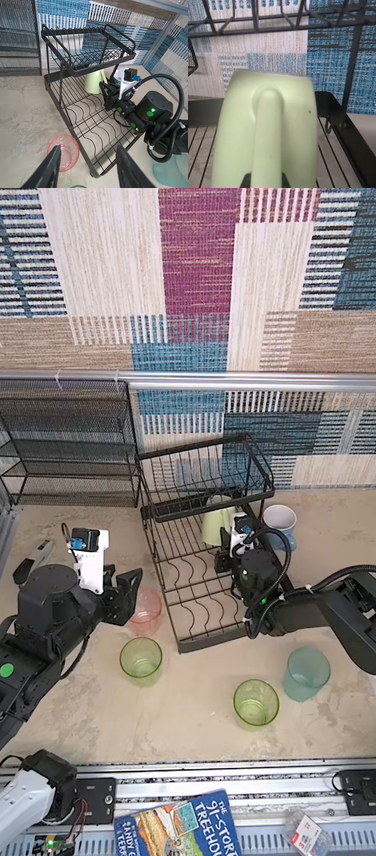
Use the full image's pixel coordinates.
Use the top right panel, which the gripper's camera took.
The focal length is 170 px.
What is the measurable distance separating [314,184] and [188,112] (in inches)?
9.94

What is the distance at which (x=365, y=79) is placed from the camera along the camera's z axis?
0.35 m

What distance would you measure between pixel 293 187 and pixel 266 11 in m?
0.30

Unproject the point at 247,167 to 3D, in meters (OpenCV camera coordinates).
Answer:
(-0.022, 0.043, 0.106)

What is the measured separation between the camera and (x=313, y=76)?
0.37 meters

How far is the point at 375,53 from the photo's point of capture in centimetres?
33.0

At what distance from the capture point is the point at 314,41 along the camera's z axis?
1.099 ft

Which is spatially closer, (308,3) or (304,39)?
(308,3)

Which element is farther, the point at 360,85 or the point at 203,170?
the point at 360,85

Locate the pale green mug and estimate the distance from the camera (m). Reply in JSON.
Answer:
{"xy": [266, 122], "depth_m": 0.090}

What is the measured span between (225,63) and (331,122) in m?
0.26

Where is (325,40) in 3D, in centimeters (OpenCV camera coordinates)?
(8.1, -9.5, 33.2)

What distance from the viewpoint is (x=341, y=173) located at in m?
0.24

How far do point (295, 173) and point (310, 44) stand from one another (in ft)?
0.89

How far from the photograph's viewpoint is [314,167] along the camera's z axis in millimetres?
118

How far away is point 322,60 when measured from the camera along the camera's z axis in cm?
35.0

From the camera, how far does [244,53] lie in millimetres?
366
